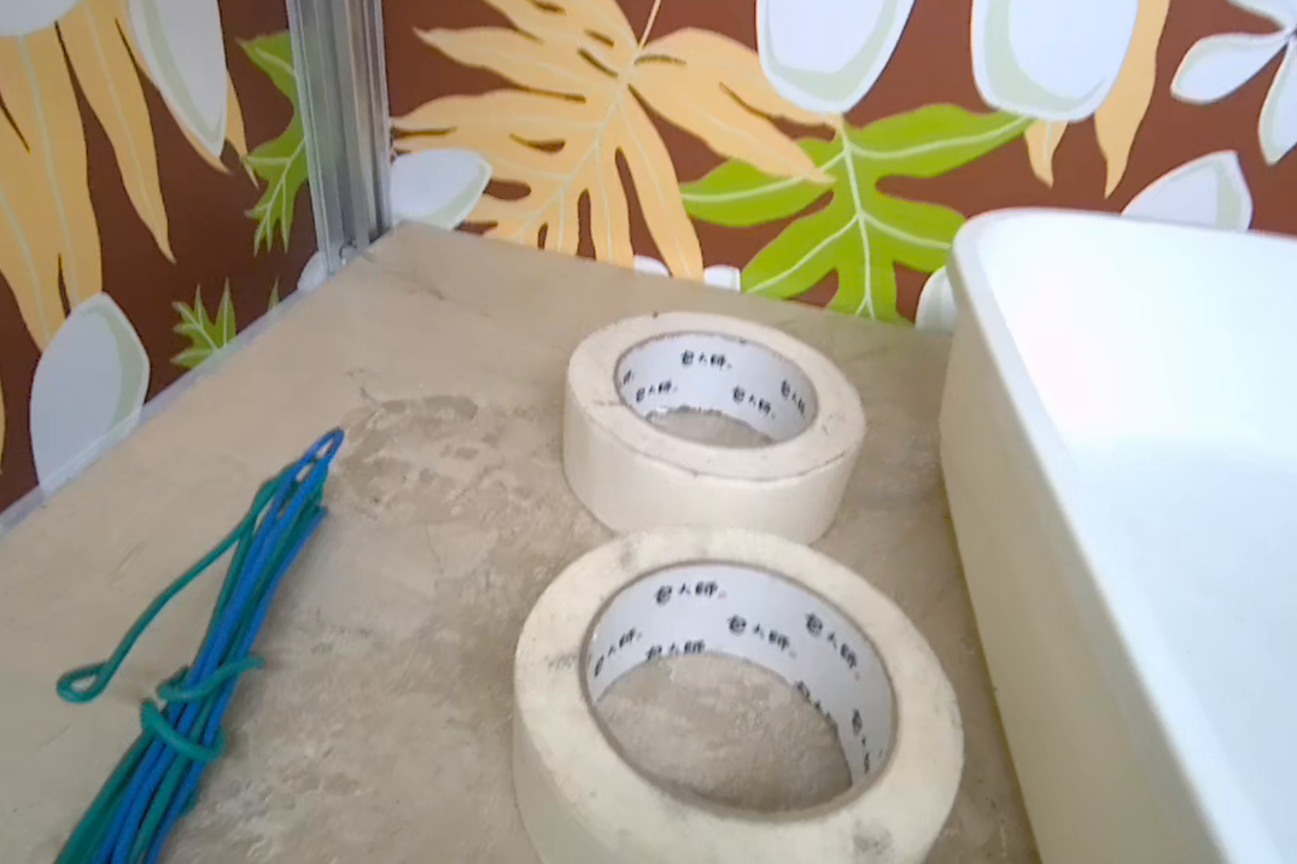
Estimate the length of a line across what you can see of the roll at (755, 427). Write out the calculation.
Physical span ≈ 11.0 cm
Edge pixels: (564, 417), (864, 433)
Span in pixels = √((864 − 564)² + (433 − 417)²) = 300 px
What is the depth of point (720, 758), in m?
0.232
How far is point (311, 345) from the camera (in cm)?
37.7
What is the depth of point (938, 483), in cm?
34.5
